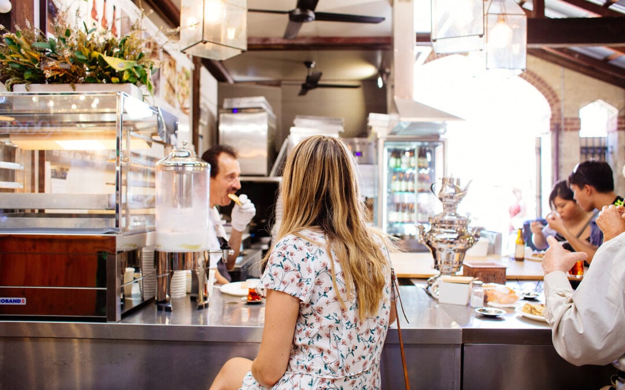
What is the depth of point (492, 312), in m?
2.076
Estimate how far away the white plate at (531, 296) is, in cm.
246.1
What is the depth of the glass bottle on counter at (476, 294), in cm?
225.0
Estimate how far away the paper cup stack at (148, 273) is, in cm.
222.3
